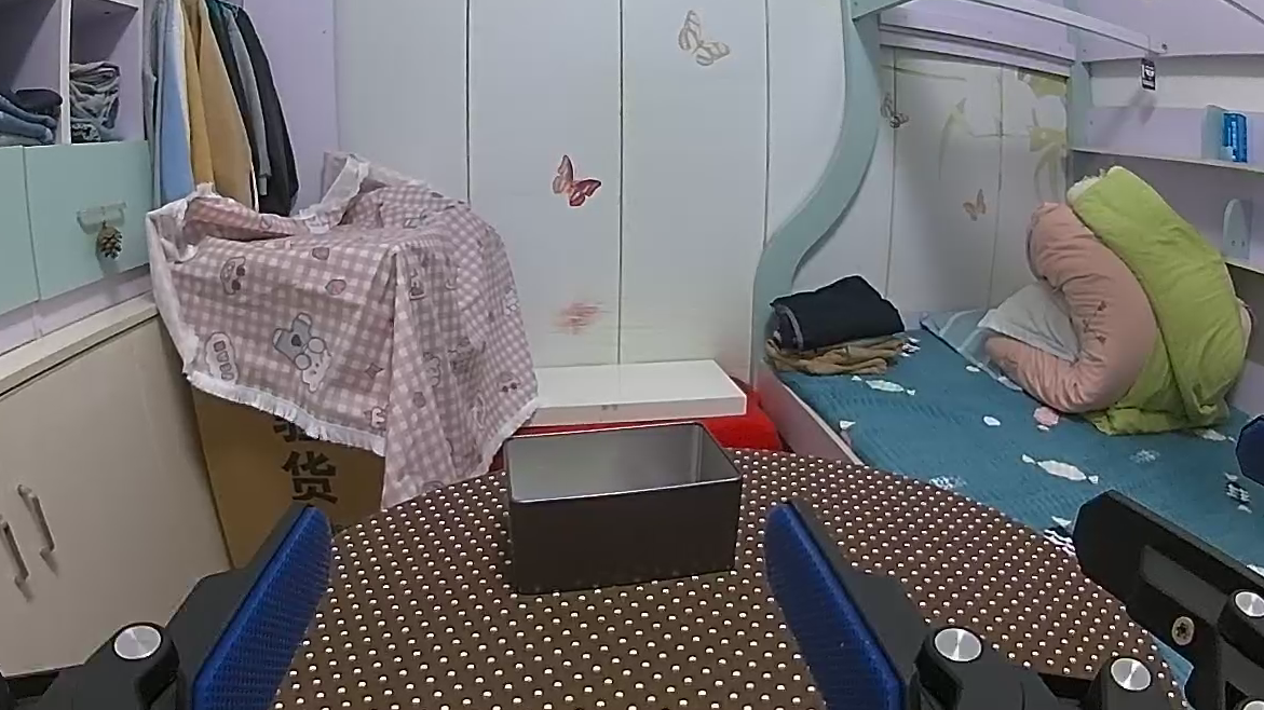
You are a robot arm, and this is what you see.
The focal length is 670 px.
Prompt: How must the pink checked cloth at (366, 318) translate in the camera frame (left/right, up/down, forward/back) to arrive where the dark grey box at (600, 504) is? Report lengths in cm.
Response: 31.4 cm right; 12.4 cm down; 61.6 cm back

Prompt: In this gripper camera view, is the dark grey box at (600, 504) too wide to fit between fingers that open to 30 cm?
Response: No

